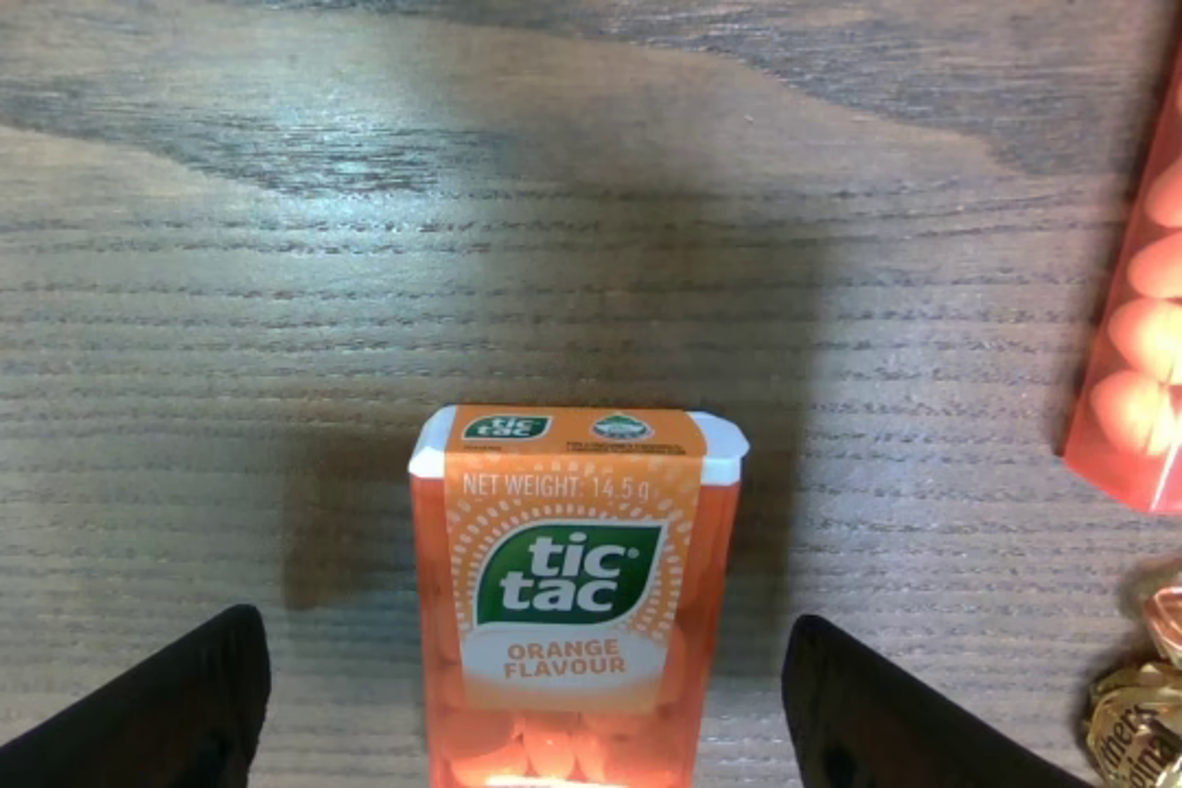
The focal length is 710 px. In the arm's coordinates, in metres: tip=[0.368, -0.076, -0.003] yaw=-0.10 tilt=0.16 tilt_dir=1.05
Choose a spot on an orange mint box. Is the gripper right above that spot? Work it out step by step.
Orange mint box: pixel (576, 500)
Where the gripper would land: (512, 658)
Error right in the image ≈ 0.008 m
Error up in the image ≈ 0.027 m
Image right, in the arm's axes = (cos(yaw), sin(yaw)) = (cos(-0.10), sin(-0.10)) = (0.995, -0.100)
Image up, in the arm's axes = (-sin(yaw), cos(yaw)) = (0.100, 0.995)
Move = error right * image right + error up * image up = 0.008 * (0.995, -0.100) + 0.027 * (0.100, 0.995) = (0.011, 0.026) m
Target = tip + move = (0.368, -0.076) + (0.011, 0.026) = (0.379, -0.050) m
Distance to move = sqrt(0.011^2 + 0.026^2) = 0.028 m
Lined up (within 0.02 m)? 0.028 >= 0.02, so no
